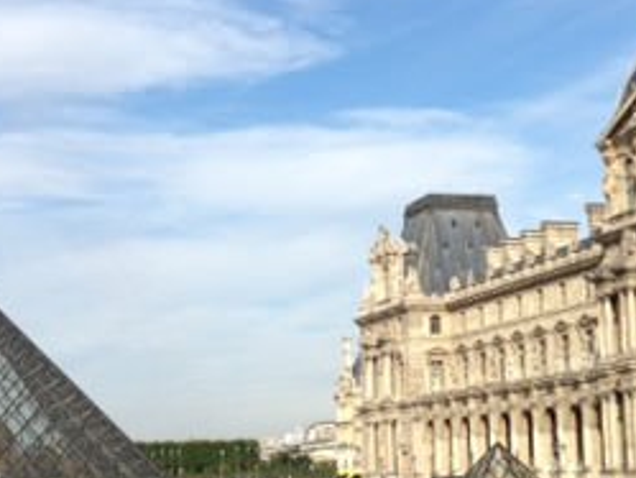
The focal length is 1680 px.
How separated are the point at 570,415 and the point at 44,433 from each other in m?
31.8

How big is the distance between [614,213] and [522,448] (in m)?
17.4

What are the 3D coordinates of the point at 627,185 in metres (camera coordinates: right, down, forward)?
(11.15, -1.94, 60.13)

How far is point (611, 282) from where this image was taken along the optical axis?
59.5 meters

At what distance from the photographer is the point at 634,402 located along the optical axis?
58.1 m

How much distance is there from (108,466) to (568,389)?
1157 inches

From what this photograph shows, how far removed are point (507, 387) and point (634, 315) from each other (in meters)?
18.1

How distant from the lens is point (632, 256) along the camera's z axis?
2296 inches

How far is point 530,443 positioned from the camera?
74.1 meters

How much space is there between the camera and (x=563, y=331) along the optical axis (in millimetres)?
72173

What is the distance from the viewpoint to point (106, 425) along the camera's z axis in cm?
4636

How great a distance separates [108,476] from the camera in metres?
44.2

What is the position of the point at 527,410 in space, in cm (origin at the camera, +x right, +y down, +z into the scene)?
(924, 755, 7367)

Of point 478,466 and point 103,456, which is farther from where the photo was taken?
point 478,466

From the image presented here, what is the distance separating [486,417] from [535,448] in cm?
572

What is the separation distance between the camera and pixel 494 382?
7872 centimetres

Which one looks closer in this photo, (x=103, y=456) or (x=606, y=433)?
(x=103, y=456)

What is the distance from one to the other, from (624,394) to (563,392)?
34.9ft

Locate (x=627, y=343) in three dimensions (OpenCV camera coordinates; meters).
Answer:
(10.92, 3.70, 58.90)

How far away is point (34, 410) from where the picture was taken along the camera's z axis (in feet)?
146
